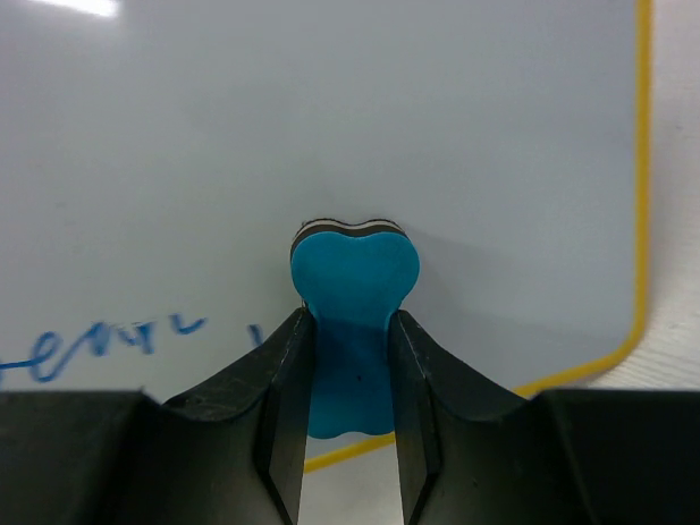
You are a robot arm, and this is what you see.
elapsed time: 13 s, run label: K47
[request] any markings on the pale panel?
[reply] Yes, there are blue handwritten squiggles towards the lower left.
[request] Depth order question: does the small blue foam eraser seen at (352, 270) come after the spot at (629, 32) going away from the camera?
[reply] No
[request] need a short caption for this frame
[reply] Gripper holding a blue eraser over a whiteboard
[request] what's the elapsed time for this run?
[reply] 13 s
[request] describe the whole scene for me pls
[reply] Two dark gripper fingers are closed around a blue, bone-shaped piece that looks like an eraser, with darker and lighter layers behind its top edge. Behind it is a pale whiteboard-like panel with a yellow border and some blue marker writing at the left. A light surface shows beyond the panel's rounded corner.
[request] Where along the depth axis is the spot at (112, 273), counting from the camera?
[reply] 17.0 cm
